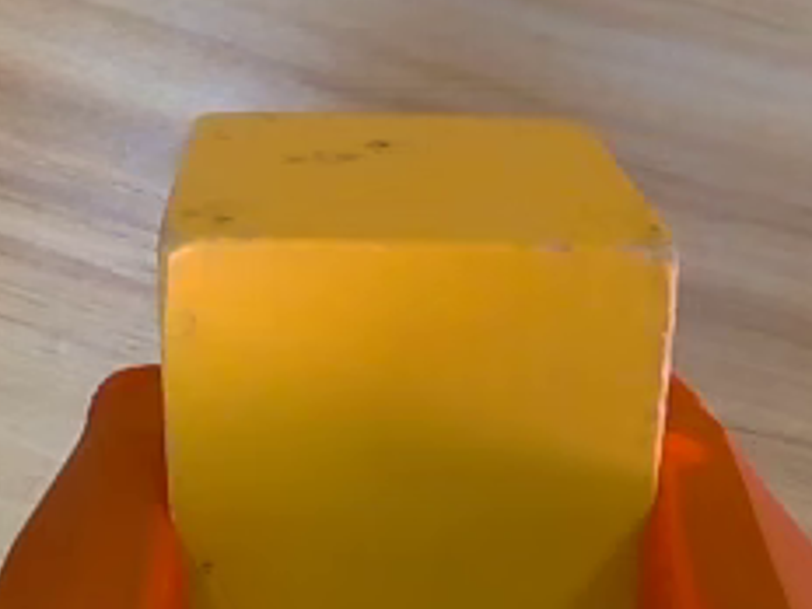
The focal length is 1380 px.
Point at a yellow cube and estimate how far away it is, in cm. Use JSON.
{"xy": [418, 306], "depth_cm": 11.3}
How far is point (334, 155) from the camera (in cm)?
13.2
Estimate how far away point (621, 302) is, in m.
0.113
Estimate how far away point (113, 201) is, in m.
0.249
